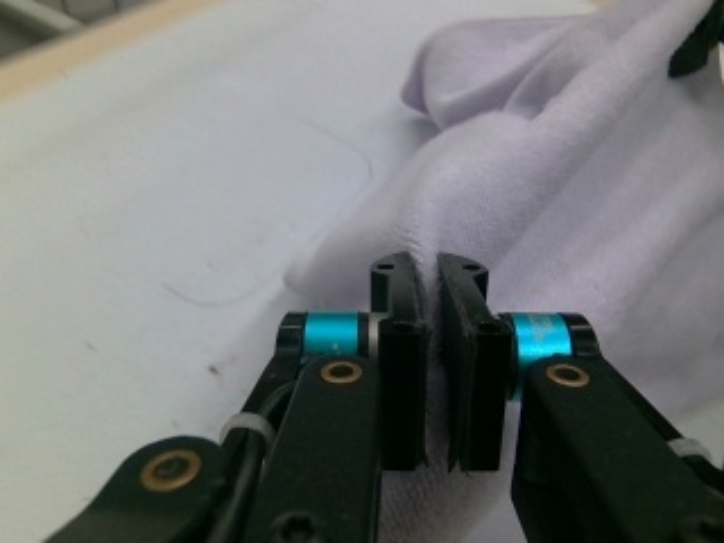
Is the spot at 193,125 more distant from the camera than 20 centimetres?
yes

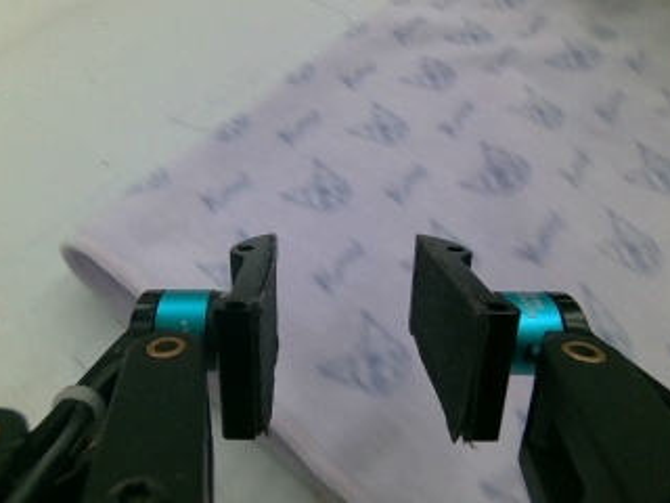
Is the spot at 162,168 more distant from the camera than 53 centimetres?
no

